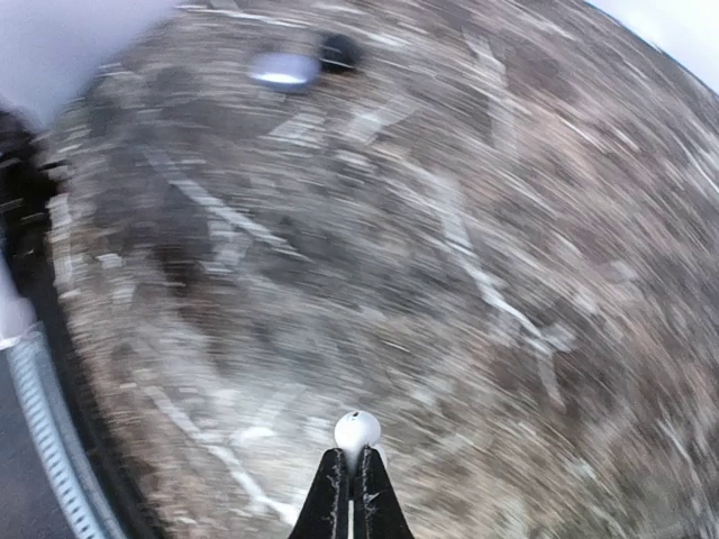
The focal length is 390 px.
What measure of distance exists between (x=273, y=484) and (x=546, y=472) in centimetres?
19.5

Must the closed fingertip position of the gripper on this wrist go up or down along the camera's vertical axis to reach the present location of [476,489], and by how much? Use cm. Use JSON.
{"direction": "down", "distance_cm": 9.6}

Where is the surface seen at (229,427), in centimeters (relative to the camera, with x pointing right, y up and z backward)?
(-9.2, -12.1, -27.2)

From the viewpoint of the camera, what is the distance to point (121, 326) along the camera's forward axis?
32.2 cm

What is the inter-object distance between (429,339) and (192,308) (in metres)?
0.196

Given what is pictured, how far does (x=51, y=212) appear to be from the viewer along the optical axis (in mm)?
213

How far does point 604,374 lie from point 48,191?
415mm

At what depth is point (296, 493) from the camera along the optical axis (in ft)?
0.803

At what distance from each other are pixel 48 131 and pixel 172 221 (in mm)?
401

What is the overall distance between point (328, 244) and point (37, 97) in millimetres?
613

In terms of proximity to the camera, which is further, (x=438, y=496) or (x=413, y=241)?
(x=413, y=241)

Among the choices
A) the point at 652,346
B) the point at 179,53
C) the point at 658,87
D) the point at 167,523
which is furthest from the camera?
the point at 179,53

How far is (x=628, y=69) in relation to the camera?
291mm

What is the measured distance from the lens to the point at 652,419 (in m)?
0.205

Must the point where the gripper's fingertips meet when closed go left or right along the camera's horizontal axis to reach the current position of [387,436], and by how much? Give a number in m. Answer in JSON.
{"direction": "right", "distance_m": 0.026}

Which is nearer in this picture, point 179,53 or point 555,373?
point 555,373

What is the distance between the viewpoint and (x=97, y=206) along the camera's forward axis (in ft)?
1.251

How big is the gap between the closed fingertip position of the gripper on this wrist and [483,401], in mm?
177

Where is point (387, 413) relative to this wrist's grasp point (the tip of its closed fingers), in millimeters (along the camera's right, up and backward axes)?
(26, -47, -159)

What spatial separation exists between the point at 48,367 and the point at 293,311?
0.303m

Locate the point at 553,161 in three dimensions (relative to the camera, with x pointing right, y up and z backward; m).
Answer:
(0.170, 0.091, -0.280)

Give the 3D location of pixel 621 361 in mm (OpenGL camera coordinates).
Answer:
(196, -65, -224)

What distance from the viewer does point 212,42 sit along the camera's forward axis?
0.429 metres

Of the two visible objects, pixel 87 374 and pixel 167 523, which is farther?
pixel 87 374

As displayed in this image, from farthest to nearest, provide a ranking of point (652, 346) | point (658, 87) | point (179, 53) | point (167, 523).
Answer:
point (179, 53)
point (658, 87)
point (167, 523)
point (652, 346)

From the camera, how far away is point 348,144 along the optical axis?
1.068 feet

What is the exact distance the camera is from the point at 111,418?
29.5 centimetres
